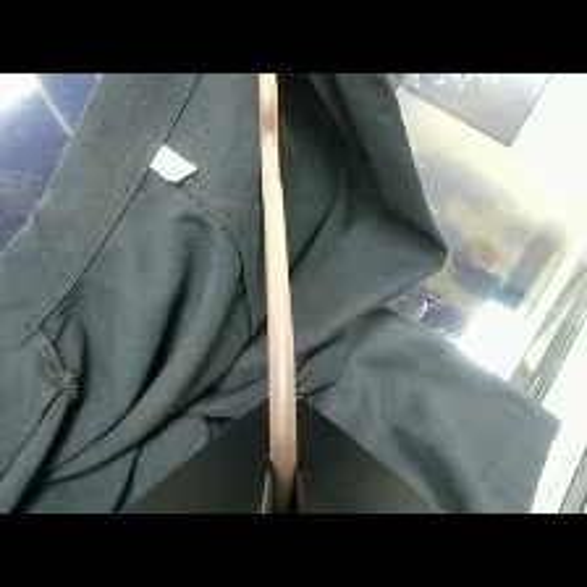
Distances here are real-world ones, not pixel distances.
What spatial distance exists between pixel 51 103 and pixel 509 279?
16.69 inches

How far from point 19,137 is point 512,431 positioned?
44.2 cm

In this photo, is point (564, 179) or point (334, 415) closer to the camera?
point (334, 415)

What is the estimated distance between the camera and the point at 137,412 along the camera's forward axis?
1.109ft

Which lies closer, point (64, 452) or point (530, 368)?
point (64, 452)

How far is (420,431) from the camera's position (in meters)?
0.418

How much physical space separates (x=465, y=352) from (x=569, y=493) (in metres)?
0.119

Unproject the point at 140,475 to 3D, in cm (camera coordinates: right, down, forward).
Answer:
(-7.3, 9.4, 34.3)

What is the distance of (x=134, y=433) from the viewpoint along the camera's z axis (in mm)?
337

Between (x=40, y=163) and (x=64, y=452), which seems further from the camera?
(x=40, y=163)

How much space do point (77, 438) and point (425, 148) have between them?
44.3 centimetres

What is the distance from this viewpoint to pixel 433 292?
505mm

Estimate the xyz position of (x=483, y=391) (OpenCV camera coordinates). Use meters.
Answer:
(0.150, 0.063, 0.450)

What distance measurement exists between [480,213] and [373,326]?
0.657 feet

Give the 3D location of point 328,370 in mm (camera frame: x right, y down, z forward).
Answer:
(37, 45, 424)

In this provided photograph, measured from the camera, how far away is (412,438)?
41.3 cm

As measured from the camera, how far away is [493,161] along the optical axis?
2.070 ft

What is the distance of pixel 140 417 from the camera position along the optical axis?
1.107ft

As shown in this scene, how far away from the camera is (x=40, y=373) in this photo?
34.0cm

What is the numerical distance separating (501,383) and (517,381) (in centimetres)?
2.2

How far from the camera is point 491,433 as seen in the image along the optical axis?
16.95 inches
